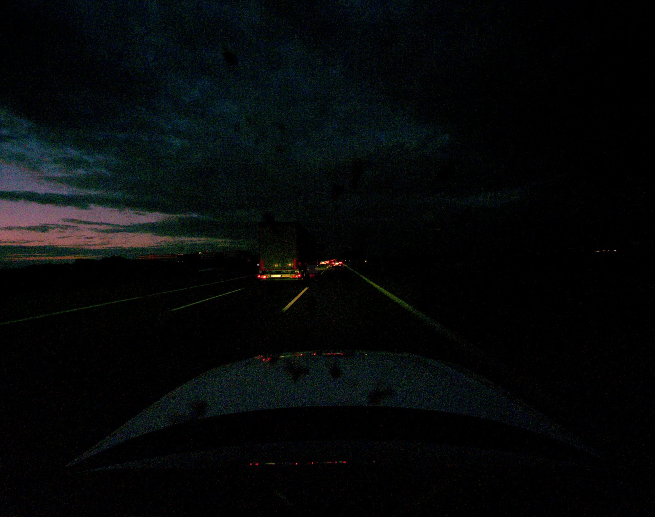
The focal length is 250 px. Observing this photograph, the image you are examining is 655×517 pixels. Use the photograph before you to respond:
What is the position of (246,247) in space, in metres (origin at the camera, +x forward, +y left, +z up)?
(13.92, 4.89, 0.54)

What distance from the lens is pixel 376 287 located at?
42.5 feet

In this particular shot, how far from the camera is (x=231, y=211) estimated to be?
44.3ft

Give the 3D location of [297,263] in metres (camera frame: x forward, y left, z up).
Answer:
(14.64, 2.06, -0.41)

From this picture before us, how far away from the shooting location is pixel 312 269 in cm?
2496

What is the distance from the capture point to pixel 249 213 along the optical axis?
13766 mm

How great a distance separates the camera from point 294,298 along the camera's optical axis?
9.94m

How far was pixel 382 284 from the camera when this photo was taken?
1418 centimetres

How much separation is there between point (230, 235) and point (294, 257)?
3.80 meters

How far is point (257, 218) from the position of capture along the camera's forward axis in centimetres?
1408

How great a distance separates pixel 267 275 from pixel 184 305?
650 cm

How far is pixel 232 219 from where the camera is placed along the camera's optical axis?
13.6 m

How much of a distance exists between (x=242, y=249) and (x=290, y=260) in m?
2.81

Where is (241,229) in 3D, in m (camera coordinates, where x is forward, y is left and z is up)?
(13.79, 5.08, 1.54)

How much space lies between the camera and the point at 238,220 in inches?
545
